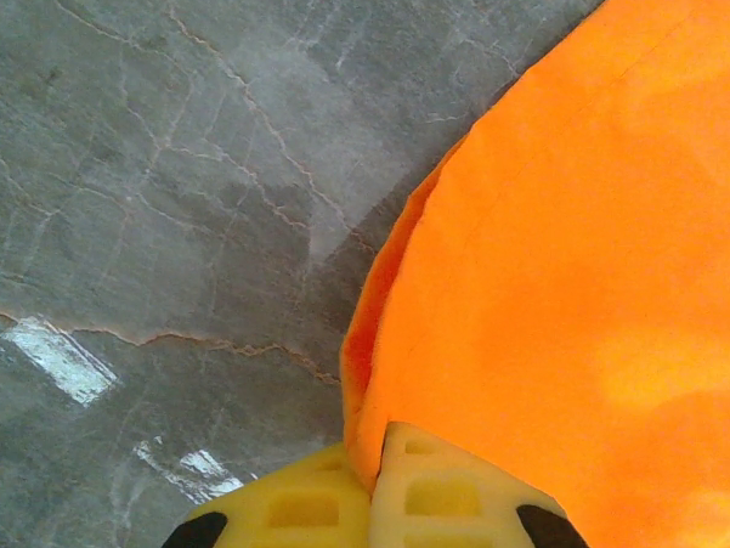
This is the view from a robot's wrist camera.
Prompt: Depth of the point at (x=672, y=181) from the viewer?
Response: ~0.140 m

Prompt: Estimate, in the real 3D scene, the distance from the point at (x=498, y=124) to the point at (x=80, y=523).
Response: ~0.148 m

Prompt: How do the point at (x=62, y=103) and the point at (x=498, y=124) compare, which is closer to the camera?
Response: the point at (x=62, y=103)

Prompt: Say which is nearer to the lens: the point at (x=457, y=459) or the point at (x=203, y=6).
Response: the point at (x=457, y=459)

Prompt: What's the depth to the point at (x=394, y=131)?
Response: ~0.125 m

Prompt: depth of the point at (x=80, y=523)
Response: ~0.116 m

